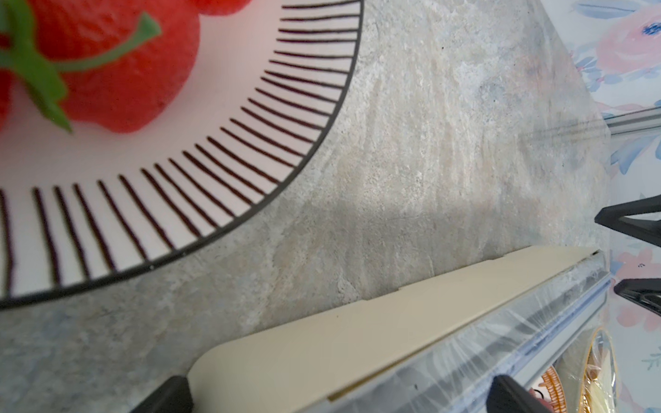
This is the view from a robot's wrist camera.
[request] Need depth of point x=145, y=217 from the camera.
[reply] 84 millimeters
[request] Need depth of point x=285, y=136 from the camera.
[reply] 105 millimeters
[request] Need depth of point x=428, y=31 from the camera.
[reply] 215 millimeters
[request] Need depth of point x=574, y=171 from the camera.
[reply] 436 millimeters
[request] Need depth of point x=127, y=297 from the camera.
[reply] 103 millimeters
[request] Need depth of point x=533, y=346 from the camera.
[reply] 154 millimeters
